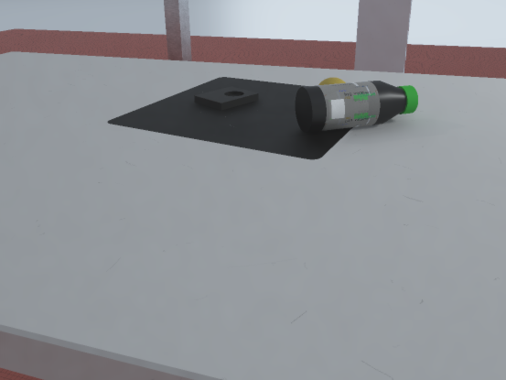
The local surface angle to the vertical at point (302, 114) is 0°.
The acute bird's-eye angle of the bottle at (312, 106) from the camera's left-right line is 17°.
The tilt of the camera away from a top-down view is 64°.
